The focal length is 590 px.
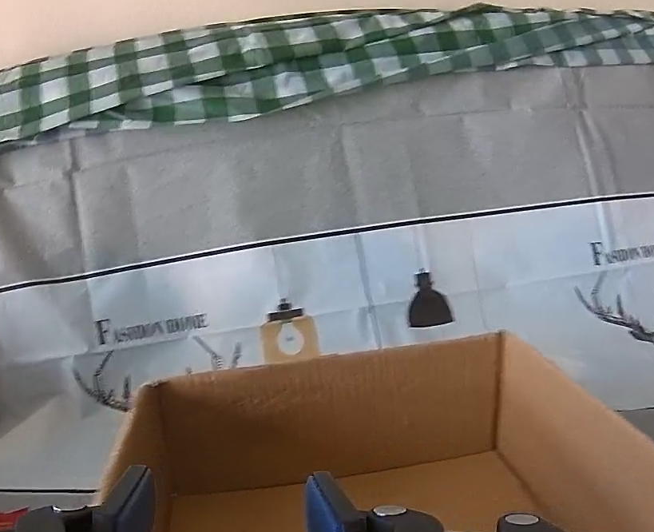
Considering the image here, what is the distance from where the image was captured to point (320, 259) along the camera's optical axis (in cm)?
68.2

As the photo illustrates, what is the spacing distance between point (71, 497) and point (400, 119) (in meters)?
0.553

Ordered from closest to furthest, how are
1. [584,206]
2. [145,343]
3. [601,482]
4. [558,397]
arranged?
[601,482], [558,397], [145,343], [584,206]

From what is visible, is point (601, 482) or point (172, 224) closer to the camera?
point (601, 482)

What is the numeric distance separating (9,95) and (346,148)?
1.359ft

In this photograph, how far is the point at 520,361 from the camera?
1.367 feet

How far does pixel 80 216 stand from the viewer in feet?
2.125

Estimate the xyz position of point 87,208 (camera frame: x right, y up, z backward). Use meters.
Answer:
(-0.274, 0.072, -0.650)

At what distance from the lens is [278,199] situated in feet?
2.232

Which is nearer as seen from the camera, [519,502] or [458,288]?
[519,502]

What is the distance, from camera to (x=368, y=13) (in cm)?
73.6

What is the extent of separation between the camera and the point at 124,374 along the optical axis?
0.641 metres

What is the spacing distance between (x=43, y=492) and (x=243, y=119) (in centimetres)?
44.9

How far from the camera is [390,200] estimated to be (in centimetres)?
69.9

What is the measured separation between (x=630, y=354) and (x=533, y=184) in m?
0.237

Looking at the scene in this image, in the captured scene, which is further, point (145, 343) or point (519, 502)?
point (145, 343)

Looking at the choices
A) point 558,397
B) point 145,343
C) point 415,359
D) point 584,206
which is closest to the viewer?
point 558,397

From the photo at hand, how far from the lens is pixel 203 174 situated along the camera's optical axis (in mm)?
668

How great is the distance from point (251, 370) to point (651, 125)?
68.3 cm

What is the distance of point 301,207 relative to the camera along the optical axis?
2.243ft

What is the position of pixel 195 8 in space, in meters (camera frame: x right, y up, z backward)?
(-0.176, 0.378, -0.794)

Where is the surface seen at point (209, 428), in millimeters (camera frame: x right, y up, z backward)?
(-85, -119, -421)

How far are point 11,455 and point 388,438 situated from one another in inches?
15.21
